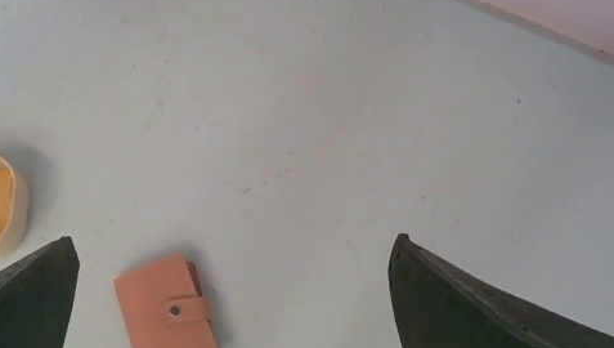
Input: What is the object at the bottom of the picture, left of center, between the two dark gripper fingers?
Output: A small wallet or notebook with a snap strap
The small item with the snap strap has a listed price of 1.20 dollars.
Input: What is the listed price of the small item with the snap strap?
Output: Its listed price is 1.20 dollars.
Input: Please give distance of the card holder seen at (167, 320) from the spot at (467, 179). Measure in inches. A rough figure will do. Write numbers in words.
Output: Thirteen inches
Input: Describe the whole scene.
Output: A camera looks down at a mostly bare, light gray surface with small dark specks and marks. A brownish-orange item with a snap strap lies near the bottom, and part of a round cream-colored object shows at the left edge. Two dark gripper fingers reach in from the lower corners, and a pale pinkish edge crosses the top right corner.
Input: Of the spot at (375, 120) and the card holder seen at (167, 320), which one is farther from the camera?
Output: The spot at (375, 120)
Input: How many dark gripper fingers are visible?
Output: Two
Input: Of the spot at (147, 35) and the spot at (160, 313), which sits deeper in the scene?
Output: The spot at (147, 35)
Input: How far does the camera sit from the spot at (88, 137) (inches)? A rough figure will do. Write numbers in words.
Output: Twenty-three inches
